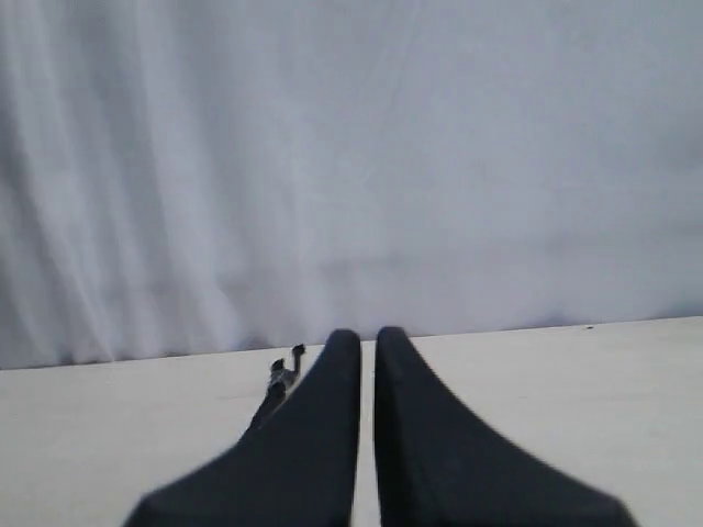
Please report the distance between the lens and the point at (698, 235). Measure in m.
about 0.649 meters
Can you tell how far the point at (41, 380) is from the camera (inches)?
about 32.2 inches
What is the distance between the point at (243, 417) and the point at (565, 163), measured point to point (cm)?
about 48.0 centimeters
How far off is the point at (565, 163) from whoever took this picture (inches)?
about 25.4 inches
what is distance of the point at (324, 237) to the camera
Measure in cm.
about 73.0 centimeters
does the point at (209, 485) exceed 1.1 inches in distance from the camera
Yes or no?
yes
